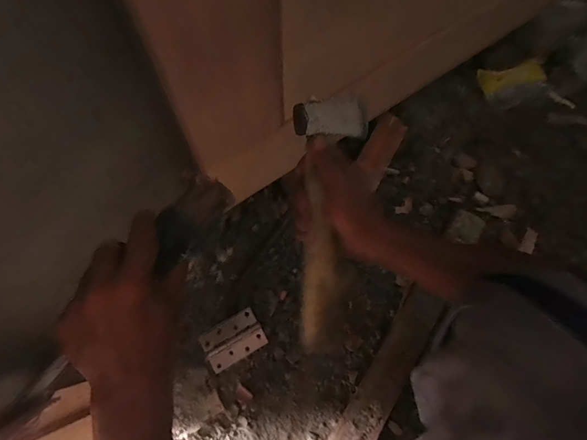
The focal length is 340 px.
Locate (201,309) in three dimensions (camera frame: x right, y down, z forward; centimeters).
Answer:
(-15.8, 15.4, 58.5)

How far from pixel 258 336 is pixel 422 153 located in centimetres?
47.8

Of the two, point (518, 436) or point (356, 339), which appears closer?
point (518, 436)

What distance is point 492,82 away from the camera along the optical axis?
31.48 inches

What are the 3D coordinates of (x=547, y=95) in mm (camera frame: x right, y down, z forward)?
(575, -282, 739)

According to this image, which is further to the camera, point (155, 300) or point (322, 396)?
point (322, 396)

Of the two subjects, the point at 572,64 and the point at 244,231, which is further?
the point at 572,64

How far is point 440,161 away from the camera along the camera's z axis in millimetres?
673

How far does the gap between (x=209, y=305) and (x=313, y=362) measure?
0.207 metres

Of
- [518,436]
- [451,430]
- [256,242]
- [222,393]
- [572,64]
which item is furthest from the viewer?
[572,64]

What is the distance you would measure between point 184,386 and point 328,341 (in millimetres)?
250

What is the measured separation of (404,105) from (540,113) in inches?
13.22

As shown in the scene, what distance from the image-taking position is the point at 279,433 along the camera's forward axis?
1.833 ft

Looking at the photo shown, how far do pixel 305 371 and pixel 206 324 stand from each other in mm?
190

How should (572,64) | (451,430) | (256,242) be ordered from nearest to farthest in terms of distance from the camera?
1. (451,430)
2. (256,242)
3. (572,64)

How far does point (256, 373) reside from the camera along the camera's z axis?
0.573 metres

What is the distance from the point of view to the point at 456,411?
0.848 feet

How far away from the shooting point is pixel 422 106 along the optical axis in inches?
28.02

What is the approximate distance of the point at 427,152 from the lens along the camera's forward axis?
68.0 cm

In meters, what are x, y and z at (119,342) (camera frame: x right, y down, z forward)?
(-0.128, 0.090, 0.252)

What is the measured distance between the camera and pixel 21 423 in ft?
0.883

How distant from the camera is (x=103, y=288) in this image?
0.244 meters

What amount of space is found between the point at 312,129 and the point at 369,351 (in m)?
0.433
